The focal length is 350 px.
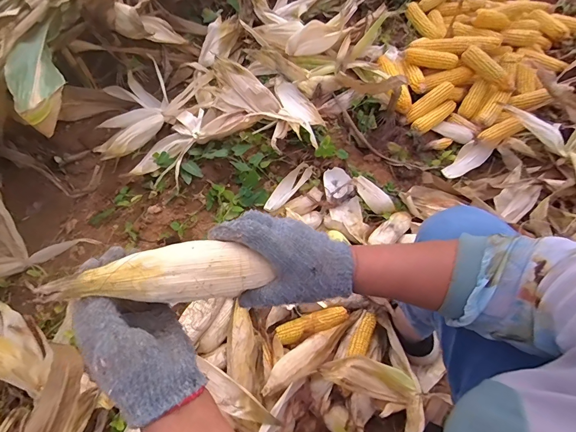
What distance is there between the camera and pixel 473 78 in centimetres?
119.2

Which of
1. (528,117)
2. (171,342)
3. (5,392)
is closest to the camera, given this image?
(171,342)

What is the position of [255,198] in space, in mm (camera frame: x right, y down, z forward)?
(-87, -45, 888)

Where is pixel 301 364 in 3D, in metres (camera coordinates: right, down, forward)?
(0.027, 0.321, 0.750)

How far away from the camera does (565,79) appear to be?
1246 mm

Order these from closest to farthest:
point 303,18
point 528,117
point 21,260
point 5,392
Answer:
point 5,392, point 21,260, point 528,117, point 303,18

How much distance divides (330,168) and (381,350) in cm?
50.9

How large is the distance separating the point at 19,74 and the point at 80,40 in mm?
381

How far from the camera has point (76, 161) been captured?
41.06 inches

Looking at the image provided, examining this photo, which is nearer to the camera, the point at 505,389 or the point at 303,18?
the point at 505,389

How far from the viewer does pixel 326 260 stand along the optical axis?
14.97 inches

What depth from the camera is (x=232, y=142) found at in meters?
1.017

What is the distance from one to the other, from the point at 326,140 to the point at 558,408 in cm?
76.5

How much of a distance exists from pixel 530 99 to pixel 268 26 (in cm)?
88.6

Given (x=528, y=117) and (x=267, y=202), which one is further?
(x=528, y=117)

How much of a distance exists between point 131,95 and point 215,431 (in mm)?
1086

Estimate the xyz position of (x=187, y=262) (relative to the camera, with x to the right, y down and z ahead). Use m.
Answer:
(-0.099, 0.045, 0.332)

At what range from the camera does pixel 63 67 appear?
3.282 feet

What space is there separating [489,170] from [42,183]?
1375 millimetres

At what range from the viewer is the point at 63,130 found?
106.6 cm

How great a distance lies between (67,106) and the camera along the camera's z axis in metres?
1.072

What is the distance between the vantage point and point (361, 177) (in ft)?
3.322
